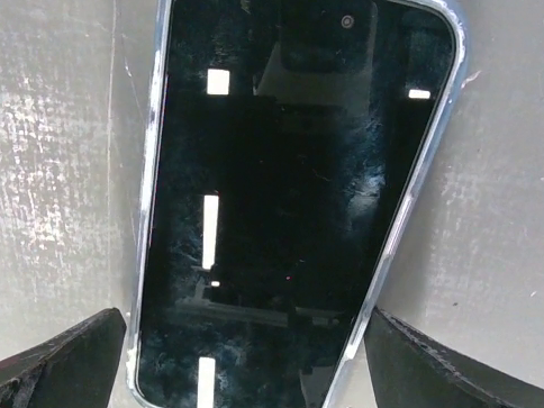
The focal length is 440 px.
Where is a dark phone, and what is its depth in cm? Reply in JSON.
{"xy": [295, 125], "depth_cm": 11.7}
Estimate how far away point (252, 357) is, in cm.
15.3
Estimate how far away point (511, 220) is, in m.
0.13
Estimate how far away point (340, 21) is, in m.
0.10
